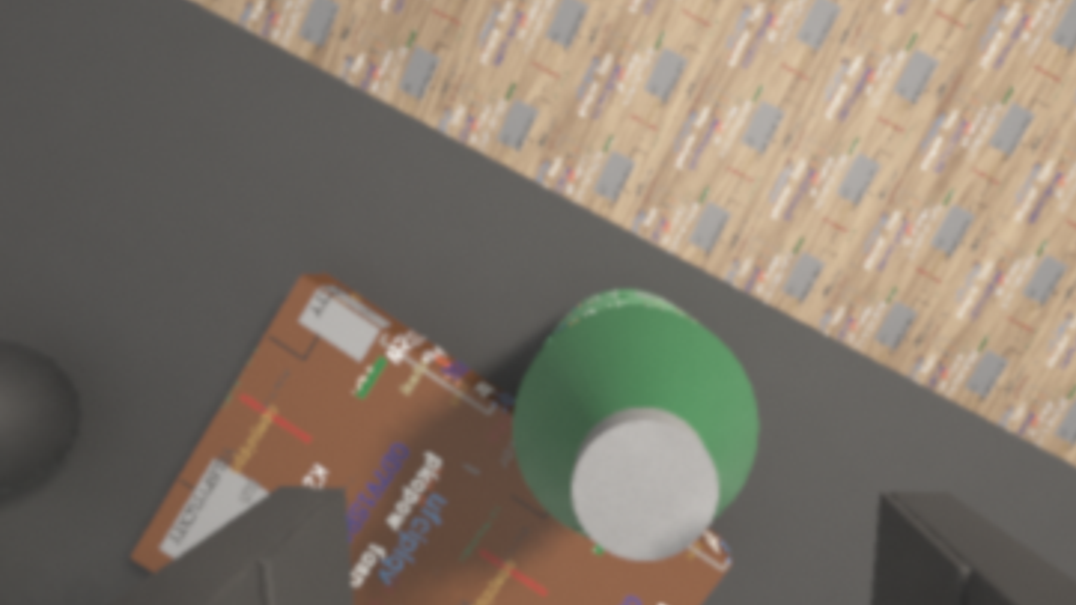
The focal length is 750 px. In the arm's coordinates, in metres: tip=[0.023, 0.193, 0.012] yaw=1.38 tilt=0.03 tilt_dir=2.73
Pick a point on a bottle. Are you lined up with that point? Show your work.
Bottle: pixel (642, 454)
Where the gripper would land: (608, 493)
Gap right in the image ≈ 0.007 m
Gap up in the image ≈ 0.008 m
Image right, in the arm's axes = (cos(yaw), sin(yaw)) = (cos(1.38), sin(1.38)) = (0.190, 0.982)
Image up, in the arm's axes = (-sin(yaw), cos(yaw)) = (-0.982, 0.190)
Move = gap right * image right + gap up * image up = 0.007 * (0.190, 0.982) + 0.008 * (-0.982, 0.190) = (-0.007, 0.008) m
New position = tip + move = (0.023, 0.193) + (-0.007, 0.008) = (0.016, 0.201) m
Distance to move = sqrt((-0.007)^2 + 0.008^2) = 0.011 m
Lined up (within 0.02 m)? 0.011 < 0.02, so yes
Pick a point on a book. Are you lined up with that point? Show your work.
Book: pixel (436, 543)
Where the gripper would land: (608, 493)
Gap right in the image ≈ -0.073 m
Gap up in the image ≈ -0.072 m
Image right, in the arm's axes = (cos(yaw), sin(yaw)) = (cos(1.38), sin(1.38)) = (0.190, 0.982)
Image up, in the arm's axes = (-sin(yaw), cos(yaw)) = (-0.982, 0.190)
Move = gap right * image right + gap up * image up = -0.073 * (0.190, 0.982) + (-0.072) * (-0.982, 0.190) = (0.057, -0.085) m
New position = tip + move = (0.023, 0.193) + (0.057, -0.085) = (0.080, 0.108) m
Distance to move = sqrt(0.057^2 + (-0.085)^2) = 0.102 m
Lined up (within 0.02 m)? 0.102 >= 0.02, so no
